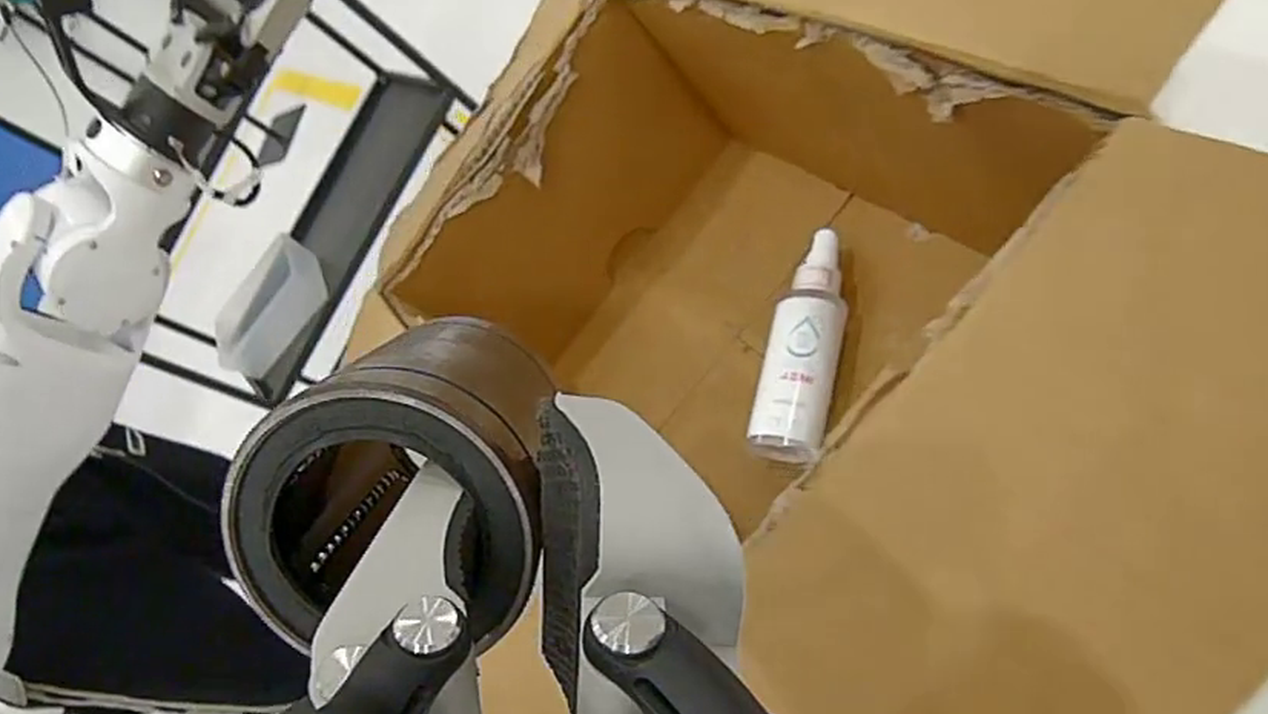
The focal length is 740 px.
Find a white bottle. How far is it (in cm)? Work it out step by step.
Pixel: (802, 349)
Endpoints: (768, 337), (840, 353)
Apparent span = sqrt((840 - 768)**2 + (353 - 337)**2) = 74 px
Actual span ~ 4.1 cm
Depth = focal length * actual span / apparent span = 740 * 4.1 / 74 = 41.0 cm
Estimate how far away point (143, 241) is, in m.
0.501
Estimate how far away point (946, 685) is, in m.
0.195
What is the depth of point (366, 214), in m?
1.490
